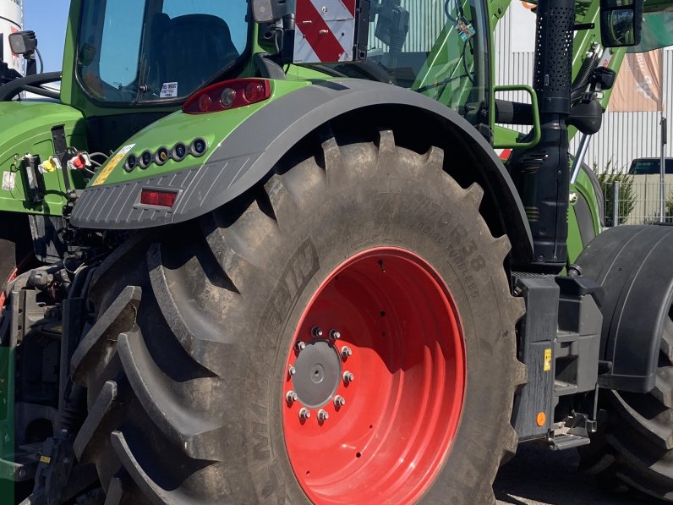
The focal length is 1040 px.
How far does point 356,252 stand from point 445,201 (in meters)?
0.45

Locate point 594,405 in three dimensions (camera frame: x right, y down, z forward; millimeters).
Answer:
(1141, 676, 4650)

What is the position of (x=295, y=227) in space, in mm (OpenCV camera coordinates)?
(-122, -76, 3093)

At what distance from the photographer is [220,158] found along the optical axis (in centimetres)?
298

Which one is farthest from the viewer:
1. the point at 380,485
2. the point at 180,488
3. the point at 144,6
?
the point at 144,6

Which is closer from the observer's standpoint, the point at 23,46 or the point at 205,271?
the point at 205,271

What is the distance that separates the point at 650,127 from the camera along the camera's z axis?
1162 inches

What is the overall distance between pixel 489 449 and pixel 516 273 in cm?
88

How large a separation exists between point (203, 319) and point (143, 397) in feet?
0.88

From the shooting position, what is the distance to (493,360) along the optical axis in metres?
3.76

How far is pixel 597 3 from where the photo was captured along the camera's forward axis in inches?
203

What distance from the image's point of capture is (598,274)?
4.83m

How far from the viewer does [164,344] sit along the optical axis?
9.59 ft

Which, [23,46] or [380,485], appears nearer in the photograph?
[380,485]

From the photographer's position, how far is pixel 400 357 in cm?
385

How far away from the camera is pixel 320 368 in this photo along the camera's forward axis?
3.60 meters

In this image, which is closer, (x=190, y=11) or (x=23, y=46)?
(x=190, y=11)

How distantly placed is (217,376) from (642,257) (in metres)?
2.65

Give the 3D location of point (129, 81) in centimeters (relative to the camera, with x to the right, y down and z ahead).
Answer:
(-88, -73, 441)

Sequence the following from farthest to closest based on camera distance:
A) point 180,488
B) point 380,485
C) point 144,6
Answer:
point 144,6
point 380,485
point 180,488

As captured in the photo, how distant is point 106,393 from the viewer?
2915 mm

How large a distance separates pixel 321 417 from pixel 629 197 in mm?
13494

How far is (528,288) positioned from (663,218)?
31.5 feet
